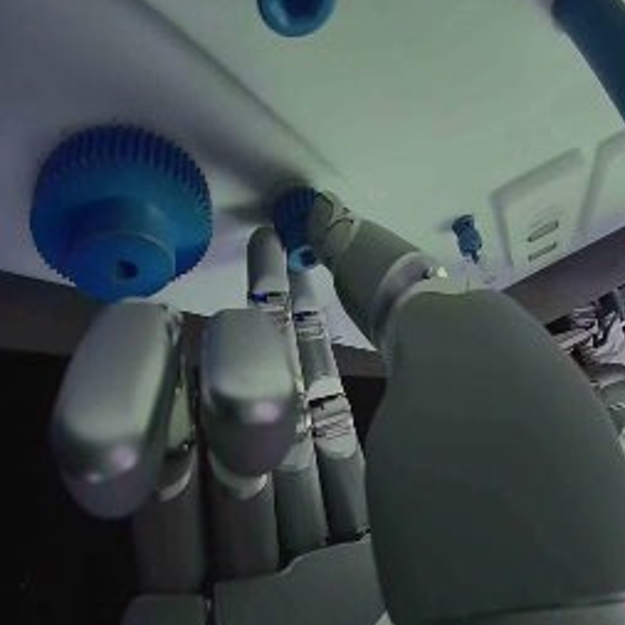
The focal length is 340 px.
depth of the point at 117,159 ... 8.1 cm.
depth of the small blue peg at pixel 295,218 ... 11.7 cm.
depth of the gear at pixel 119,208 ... 8.8 cm.
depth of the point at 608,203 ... 16.6 cm.
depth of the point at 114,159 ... 8.1 cm.
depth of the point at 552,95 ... 9.0 cm.
